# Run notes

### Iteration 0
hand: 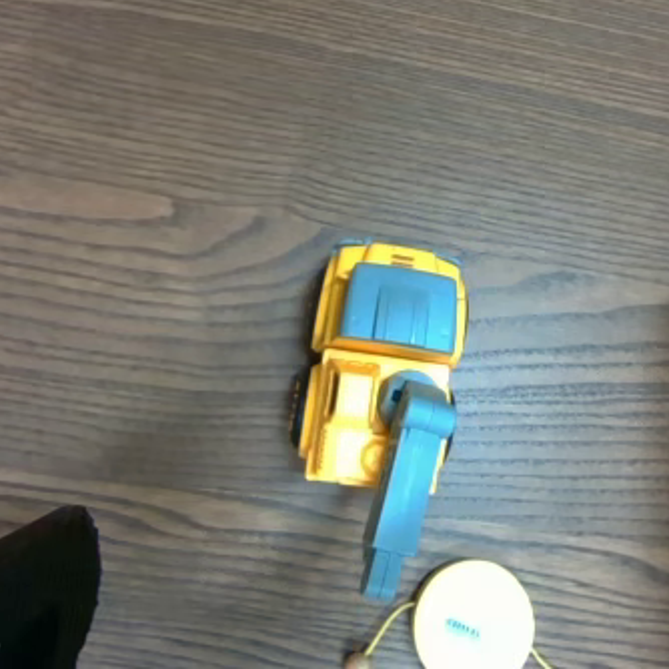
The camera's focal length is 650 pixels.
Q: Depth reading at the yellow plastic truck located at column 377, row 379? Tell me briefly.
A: Estimated at 222mm.

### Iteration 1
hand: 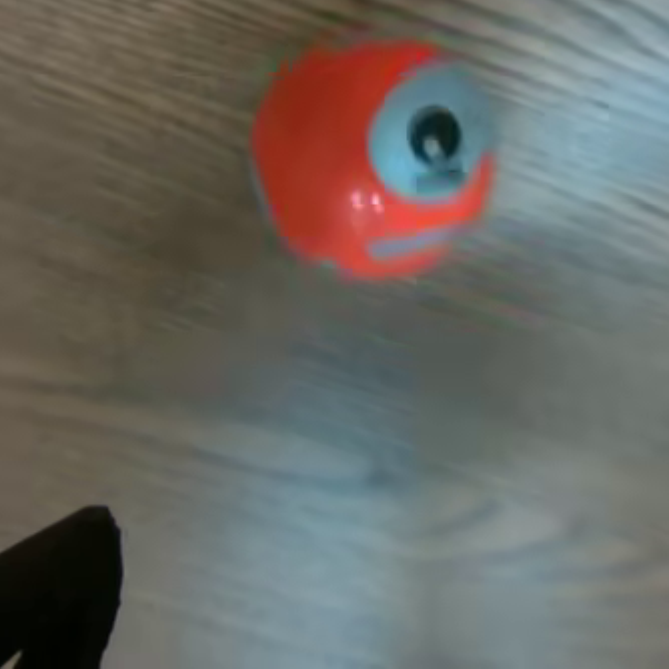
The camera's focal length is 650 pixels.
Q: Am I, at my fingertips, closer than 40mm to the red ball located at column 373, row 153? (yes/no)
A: No
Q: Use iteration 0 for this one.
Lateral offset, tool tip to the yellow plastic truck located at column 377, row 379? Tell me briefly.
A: Maybe 14mm left.

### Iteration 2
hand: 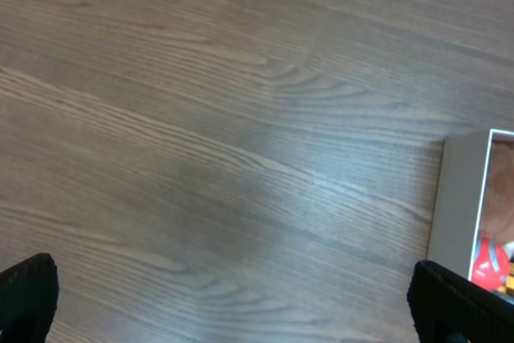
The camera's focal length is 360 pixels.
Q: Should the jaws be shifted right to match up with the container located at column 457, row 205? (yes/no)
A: Yes
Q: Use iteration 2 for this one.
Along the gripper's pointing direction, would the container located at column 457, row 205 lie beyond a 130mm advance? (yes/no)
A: Yes
